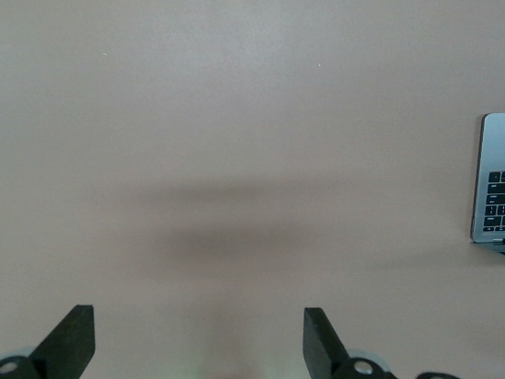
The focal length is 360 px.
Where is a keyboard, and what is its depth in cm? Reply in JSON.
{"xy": [499, 217], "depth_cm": 57.4}
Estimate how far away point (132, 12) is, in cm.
52.9
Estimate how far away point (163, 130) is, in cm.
56.6
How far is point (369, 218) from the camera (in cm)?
58.5
